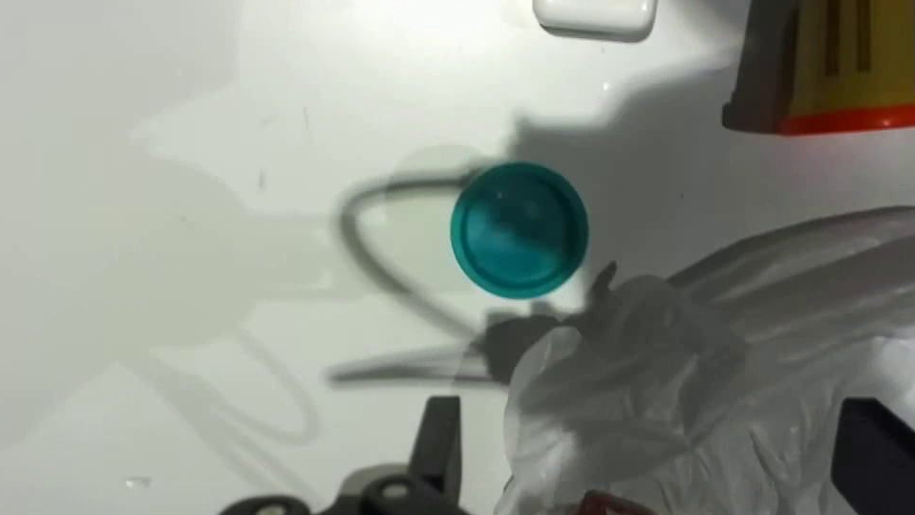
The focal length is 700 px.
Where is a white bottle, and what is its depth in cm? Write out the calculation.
Location: (585, 4)
Opposite edges: (534, 7), (656, 7)
Span in the image = 656 - 534 = 122 px
Real span ≈ 4.5 cm
Distance = focal length * real span / span in the image = 700 * 4.5 / 122 = 25.8 cm
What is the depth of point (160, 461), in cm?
36.1
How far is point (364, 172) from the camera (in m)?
0.31
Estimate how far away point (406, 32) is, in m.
0.29
